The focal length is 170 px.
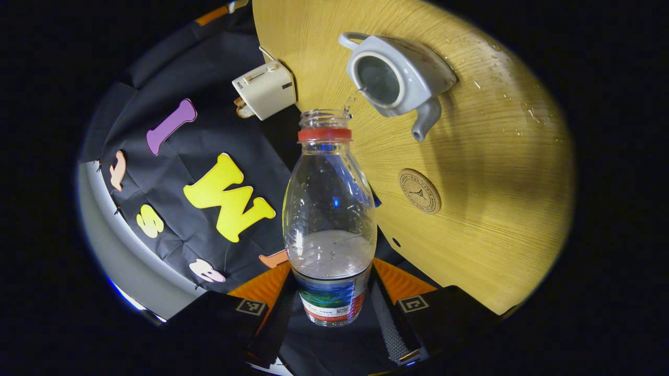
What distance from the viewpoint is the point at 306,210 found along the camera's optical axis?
0.090 metres

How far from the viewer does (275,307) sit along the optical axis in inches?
2.73

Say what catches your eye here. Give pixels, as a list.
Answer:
- open grey teapot [413,73]
- round cork coaster [419,190]
- clear water bottle [329,209]

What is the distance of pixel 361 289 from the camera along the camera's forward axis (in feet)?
0.337

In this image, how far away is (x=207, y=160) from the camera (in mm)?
554

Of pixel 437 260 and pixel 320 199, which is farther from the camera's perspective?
pixel 437 260

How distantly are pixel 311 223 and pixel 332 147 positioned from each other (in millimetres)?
50

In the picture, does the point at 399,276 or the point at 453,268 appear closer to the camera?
the point at 399,276

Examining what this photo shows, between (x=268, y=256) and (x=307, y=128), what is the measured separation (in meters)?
0.782

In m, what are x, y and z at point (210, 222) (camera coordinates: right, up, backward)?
(-0.572, -0.159, -0.614)

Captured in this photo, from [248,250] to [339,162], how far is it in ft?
2.609

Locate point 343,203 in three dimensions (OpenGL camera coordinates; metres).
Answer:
(0.005, -0.007, -0.089)

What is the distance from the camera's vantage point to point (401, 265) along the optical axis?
841 mm

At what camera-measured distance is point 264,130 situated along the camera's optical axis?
23.63 inches

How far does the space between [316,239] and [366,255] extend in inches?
1.42

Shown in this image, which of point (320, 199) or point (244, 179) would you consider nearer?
point (320, 199)

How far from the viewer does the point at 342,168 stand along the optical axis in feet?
0.298

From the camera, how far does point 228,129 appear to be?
1.799ft
